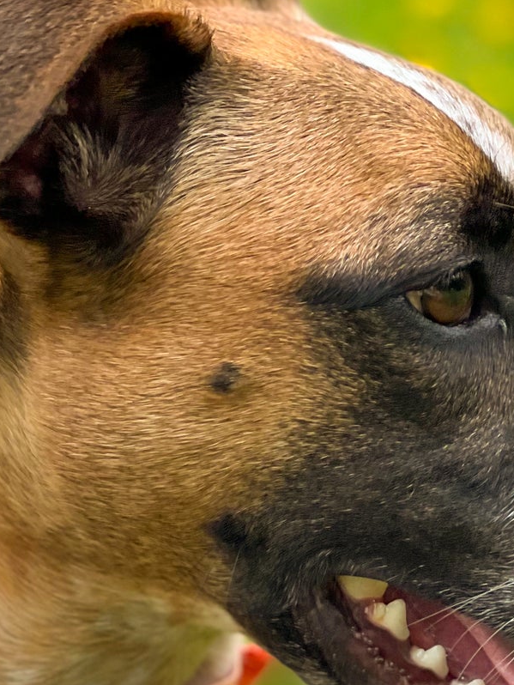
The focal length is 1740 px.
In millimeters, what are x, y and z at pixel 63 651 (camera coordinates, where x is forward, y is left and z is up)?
(1922, 216, -345)

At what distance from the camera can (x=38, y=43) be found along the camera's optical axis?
1.72 metres

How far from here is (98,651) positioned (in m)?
1.94

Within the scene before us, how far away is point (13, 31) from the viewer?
1.72 meters

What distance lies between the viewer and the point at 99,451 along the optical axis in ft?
5.91

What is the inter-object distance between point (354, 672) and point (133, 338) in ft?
1.42

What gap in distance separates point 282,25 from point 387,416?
0.56 metres

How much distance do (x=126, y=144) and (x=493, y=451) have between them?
1.68ft

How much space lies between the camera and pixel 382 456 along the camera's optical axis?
5.99ft

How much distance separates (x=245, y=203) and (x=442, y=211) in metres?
0.21

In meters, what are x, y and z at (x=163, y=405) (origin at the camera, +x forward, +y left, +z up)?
(1.80, 0.10, -0.07)

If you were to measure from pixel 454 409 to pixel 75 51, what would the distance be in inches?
20.9

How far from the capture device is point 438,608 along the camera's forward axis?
1897 millimetres

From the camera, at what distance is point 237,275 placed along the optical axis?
1.83m

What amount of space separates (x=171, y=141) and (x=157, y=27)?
13 centimetres

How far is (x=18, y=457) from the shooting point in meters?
1.83

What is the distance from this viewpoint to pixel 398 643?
1.91 metres

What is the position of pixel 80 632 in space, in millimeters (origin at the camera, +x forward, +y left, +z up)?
(1908, 196, -320)
